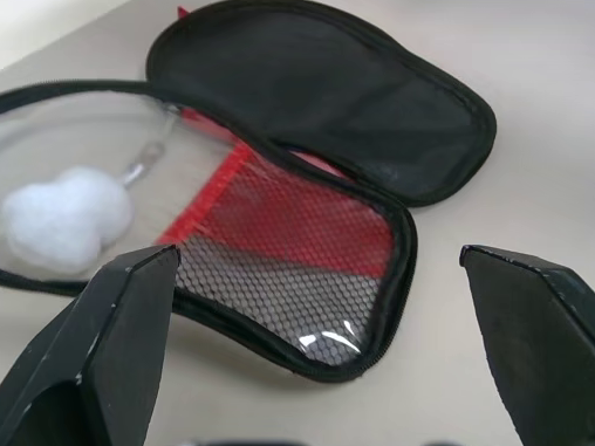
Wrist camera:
- distance to the point at [390, 76] minus distance to the point at [377, 211]: 0.088 metres.
- distance to the point at [394, 90] minus distance to the case located at [261, 172]: 0.070 metres.
- distance to the point at [302, 15] minus distance to the point at [483, 107]: 0.056 metres.
- estimated depth of the point at [370, 88]: 0.311 metres.
- depth of the point at [424, 199]: 0.244 metres.
- estimated 3D distance, the case located at [261, 172] to the point at [302, 15]: 0.176 metres.
